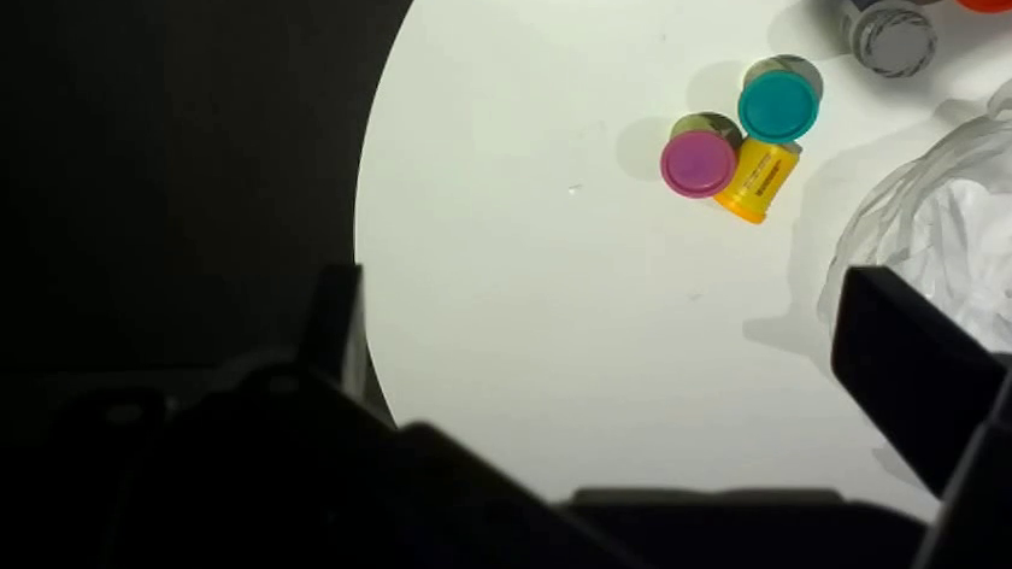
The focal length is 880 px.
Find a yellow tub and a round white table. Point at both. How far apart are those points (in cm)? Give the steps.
Yellow tub: at (762, 171), depth ≈ 62.8 cm
Round white table: at (554, 339), depth ≈ 77.8 cm
Gap across the image ≈ 19.5 cm
Depth gap = 77.8 - 62.8 = 15.0 cm
Total distance = √(gap across the image² + depth gap²) = √(19.5² + 15.0²) = 24.6 cm
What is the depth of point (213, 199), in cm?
180.2
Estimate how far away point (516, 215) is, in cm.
73.7
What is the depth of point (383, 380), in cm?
84.6
